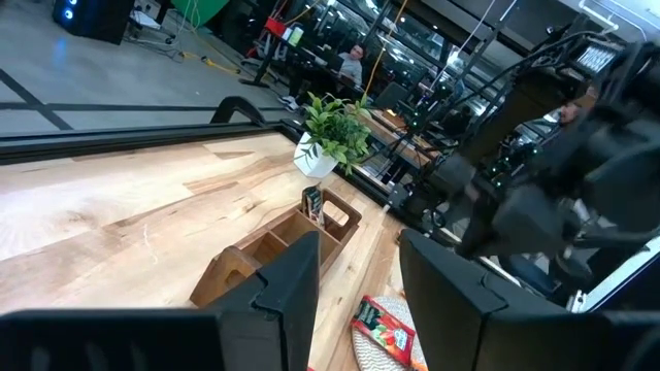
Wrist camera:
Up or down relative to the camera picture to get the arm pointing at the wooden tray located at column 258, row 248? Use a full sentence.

Per the wrist feed, pointing the jaws at the wooden tray located at column 258, row 248 needs a move down.

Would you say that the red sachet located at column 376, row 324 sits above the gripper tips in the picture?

No.

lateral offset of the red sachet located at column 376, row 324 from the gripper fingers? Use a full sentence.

Taken left-right from the claw, the red sachet located at column 376, row 324 is located 4 cm right.

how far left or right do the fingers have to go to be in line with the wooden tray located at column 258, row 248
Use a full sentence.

The arm's lateral step to align the jaws with the wooden tray located at column 258, row 248 is 9 cm left.

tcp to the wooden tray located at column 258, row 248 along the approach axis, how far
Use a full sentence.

The wooden tray located at column 258, row 248 lies ahead of the gripper tips, along the gripper axis, by 20 cm.

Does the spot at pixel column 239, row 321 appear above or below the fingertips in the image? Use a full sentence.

In the image, the spot at pixel column 239, row 321 is below the fingertips.

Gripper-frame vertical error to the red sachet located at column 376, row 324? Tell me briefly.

Move 21 cm down.

